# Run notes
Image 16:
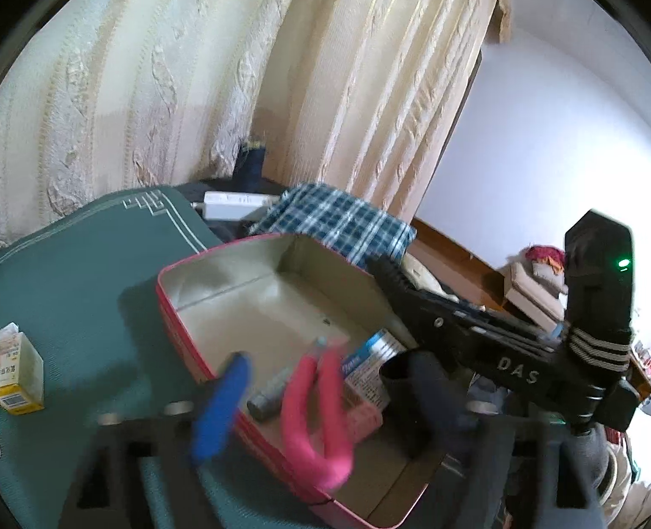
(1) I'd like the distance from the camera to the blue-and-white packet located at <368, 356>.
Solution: From the lens, the blue-and-white packet located at <368, 356> is about 22.3 centimeters away.
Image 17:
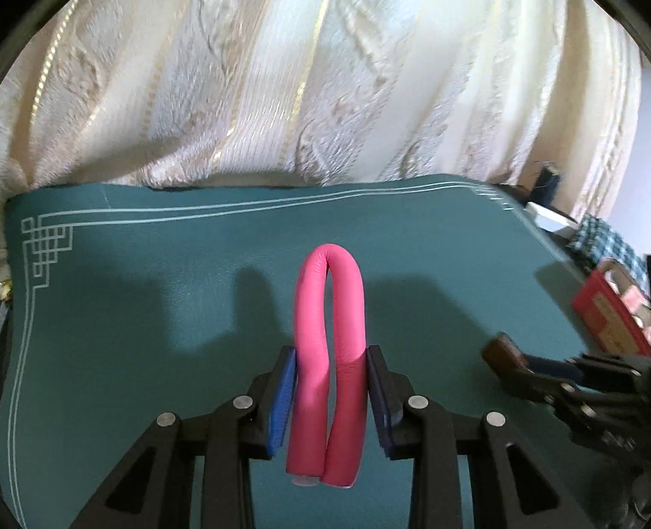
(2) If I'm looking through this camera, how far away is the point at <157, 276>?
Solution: From where the picture was taken, the point at <157, 276> is about 20.5 centimeters away.
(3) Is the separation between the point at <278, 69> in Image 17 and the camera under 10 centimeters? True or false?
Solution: false
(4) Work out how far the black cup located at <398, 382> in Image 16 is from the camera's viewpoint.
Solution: Measured from the camera, the black cup located at <398, 382> in Image 16 is 17.3 centimeters away.
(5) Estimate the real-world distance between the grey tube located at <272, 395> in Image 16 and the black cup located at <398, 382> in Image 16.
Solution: Measured point to point, the grey tube located at <272, 395> in Image 16 and the black cup located at <398, 382> in Image 16 are 9.4 centimeters apart.
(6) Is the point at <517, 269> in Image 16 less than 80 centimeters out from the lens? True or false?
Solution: false
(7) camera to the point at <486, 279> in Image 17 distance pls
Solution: Looking through the camera, the point at <486, 279> in Image 17 is about 23.5 centimeters away.
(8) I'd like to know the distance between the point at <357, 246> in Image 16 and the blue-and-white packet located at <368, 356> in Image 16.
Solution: Straight-line distance, the point at <357, 246> in Image 16 to the blue-and-white packet located at <368, 356> in Image 16: 14.8 centimeters.
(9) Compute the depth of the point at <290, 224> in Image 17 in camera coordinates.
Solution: The distance between the lens and the point at <290, 224> in Image 17 is 27.8 centimeters.
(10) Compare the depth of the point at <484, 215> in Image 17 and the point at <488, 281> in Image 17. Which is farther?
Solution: Of the point at <484, 215> in Image 17 and the point at <488, 281> in Image 17, the one farther from the camera is the point at <484, 215> in Image 17.
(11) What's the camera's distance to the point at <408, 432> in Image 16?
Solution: The point at <408, 432> in Image 16 is at a depth of 17.3 centimeters.
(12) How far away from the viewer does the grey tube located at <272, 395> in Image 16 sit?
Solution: The grey tube located at <272, 395> in Image 16 sits 16.9 centimeters from the camera.
